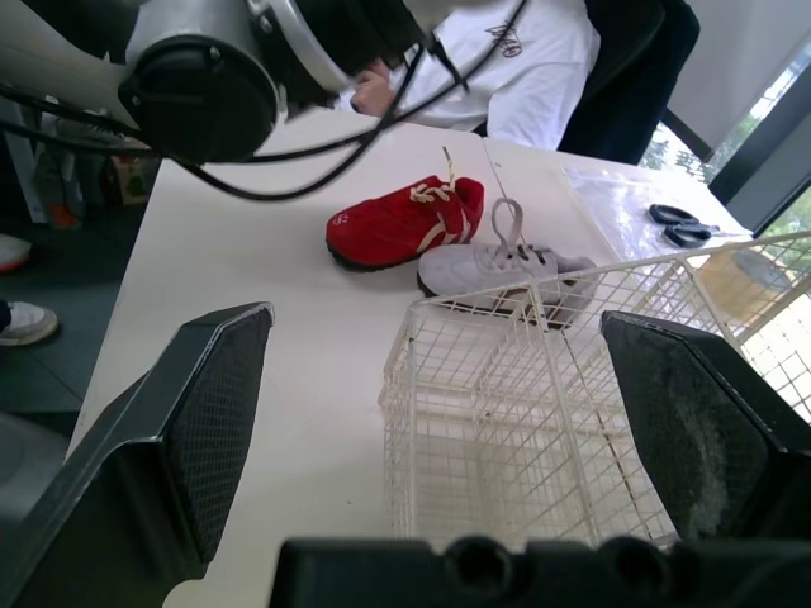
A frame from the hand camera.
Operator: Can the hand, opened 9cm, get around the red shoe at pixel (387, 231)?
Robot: Yes
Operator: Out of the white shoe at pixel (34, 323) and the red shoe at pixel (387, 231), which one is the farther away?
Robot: white shoe
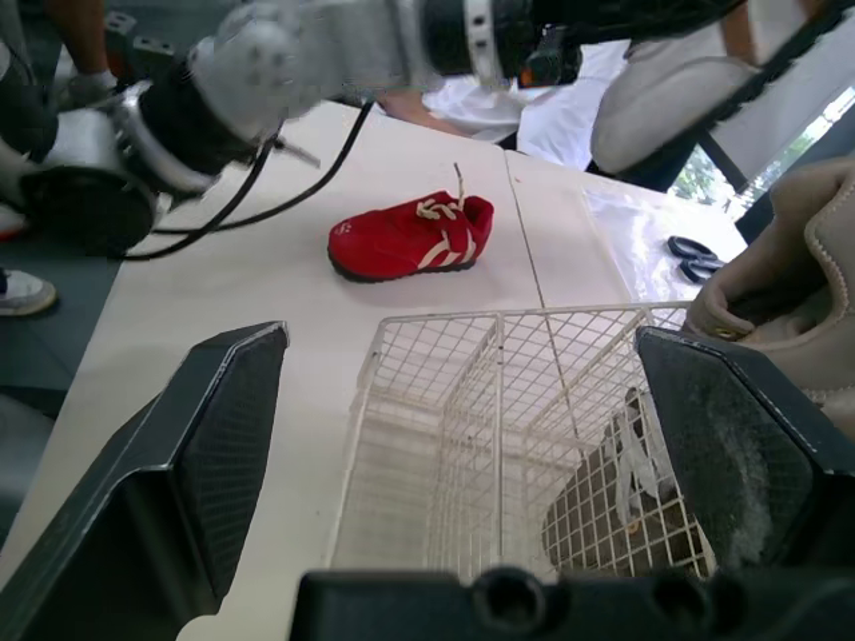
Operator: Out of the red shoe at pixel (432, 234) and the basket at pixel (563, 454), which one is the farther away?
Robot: red shoe
